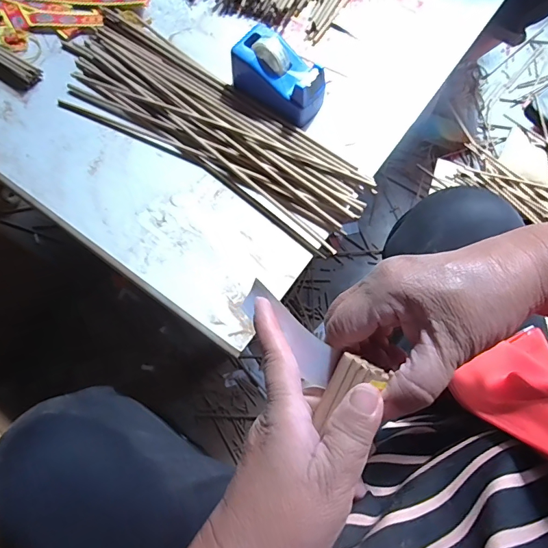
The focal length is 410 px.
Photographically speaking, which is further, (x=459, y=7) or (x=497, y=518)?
(x=459, y=7)

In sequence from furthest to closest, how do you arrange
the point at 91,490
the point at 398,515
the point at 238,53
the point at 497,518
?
1. the point at 238,53
2. the point at 91,490
3. the point at 398,515
4. the point at 497,518

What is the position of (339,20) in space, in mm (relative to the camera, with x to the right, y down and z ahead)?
(81, -312, 501)

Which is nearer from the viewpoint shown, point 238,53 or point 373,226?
point 238,53

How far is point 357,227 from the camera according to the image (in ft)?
2.893

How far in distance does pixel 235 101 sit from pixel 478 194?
0.284m

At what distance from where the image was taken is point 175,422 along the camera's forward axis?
0.785m

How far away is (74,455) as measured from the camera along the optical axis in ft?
1.177

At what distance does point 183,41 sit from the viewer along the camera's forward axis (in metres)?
0.489

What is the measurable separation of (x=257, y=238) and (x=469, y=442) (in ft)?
0.844

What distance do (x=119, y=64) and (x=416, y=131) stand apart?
2.256 feet

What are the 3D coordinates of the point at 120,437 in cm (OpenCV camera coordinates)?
(-14.4, 15.2, 38.0)

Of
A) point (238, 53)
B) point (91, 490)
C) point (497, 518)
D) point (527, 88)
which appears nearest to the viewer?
point (497, 518)

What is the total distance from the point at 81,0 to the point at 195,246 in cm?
35.7

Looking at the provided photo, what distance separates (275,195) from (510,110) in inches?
33.34

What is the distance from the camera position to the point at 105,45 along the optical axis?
0.475 meters

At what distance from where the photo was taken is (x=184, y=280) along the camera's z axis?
1.298 ft

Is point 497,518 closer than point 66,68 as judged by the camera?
Yes

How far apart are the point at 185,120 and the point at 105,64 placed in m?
0.125

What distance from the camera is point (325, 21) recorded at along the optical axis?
0.493 m

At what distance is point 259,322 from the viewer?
0.760ft

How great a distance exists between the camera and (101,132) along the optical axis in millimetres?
447

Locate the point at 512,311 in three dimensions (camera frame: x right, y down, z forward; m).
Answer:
(0.116, 0.018, 0.198)
